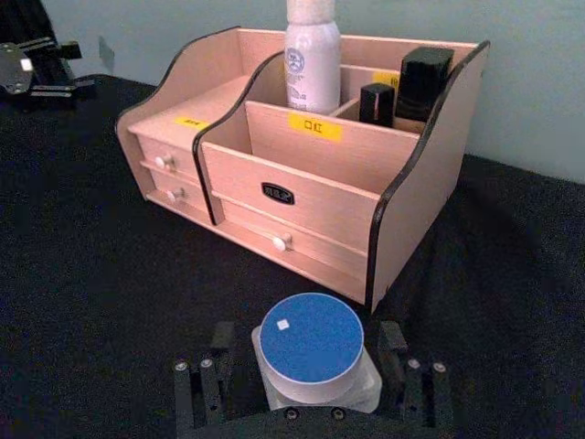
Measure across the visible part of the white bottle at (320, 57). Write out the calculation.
Physical size ≈ 4.3 cm
Opposite edges: (285, 57), (340, 57)
Size in the image = 340 - 285 = 55 px
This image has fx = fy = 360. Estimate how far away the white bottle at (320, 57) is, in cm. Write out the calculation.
Depth = focal length · physical size / size in the image = 360 · 4.3 / 55 = 28.1 cm
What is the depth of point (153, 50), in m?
0.69
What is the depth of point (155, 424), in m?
0.21
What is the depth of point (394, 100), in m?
0.27
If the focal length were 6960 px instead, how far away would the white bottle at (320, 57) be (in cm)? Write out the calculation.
Depth = focal length · physical size / size in the image = 6960 · 4.3 / 55 = 544.1 cm
